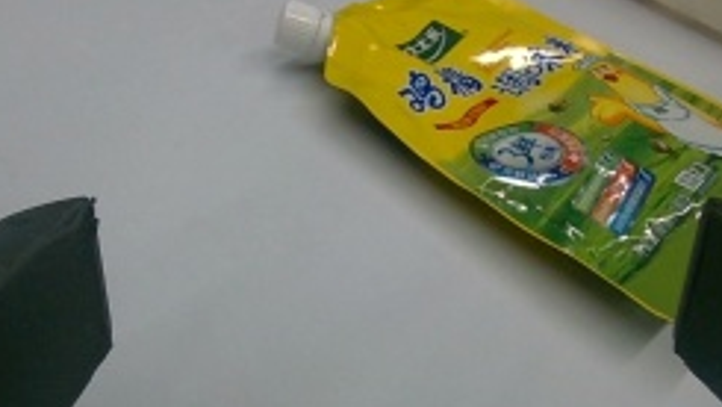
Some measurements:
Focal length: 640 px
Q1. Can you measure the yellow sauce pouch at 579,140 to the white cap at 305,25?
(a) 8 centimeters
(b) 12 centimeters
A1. b

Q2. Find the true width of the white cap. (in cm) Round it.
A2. 2 centimeters

